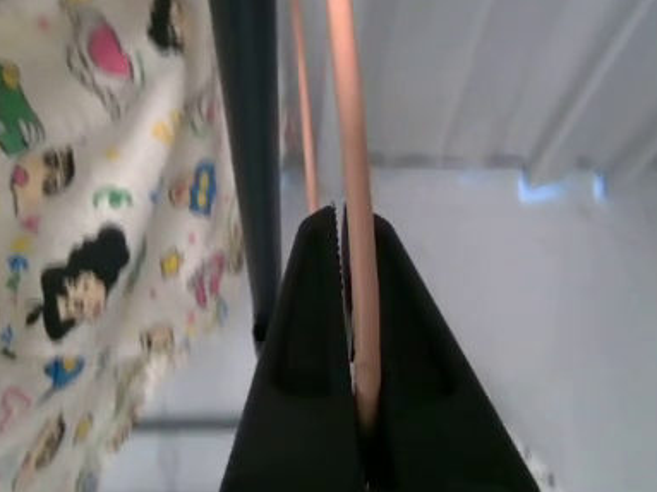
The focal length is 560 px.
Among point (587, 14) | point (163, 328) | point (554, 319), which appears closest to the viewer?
point (163, 328)

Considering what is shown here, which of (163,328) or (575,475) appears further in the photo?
(575,475)

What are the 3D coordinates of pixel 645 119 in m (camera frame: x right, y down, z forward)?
(0.658, -0.265, 1.195)

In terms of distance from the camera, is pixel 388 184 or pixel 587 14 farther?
pixel 388 184

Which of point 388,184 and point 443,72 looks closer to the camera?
point 443,72

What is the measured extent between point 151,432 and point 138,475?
0.252 ft

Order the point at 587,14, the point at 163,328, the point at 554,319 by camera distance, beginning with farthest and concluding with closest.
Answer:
the point at 554,319, the point at 587,14, the point at 163,328

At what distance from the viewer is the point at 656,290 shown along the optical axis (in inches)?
49.56

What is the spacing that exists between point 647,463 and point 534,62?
78.5 cm

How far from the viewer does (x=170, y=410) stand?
3.440 ft

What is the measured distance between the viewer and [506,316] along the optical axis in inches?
47.09

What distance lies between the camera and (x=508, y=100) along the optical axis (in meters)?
1.17

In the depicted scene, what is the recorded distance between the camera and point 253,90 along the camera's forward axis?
19.0cm

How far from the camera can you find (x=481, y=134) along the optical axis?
127.3 centimetres

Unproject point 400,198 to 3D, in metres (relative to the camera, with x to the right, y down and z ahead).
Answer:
(0.162, -0.112, 1.300)

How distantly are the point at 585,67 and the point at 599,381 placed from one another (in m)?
0.61

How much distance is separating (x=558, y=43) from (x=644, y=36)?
0.14 metres

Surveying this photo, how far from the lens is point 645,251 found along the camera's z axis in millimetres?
1302

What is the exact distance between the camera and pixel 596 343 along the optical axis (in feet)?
3.89

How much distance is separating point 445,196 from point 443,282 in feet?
0.71

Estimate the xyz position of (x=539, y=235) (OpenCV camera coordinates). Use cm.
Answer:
(47.2, -2.4, 129.1)

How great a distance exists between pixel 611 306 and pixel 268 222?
1155mm

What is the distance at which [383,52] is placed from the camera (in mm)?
999
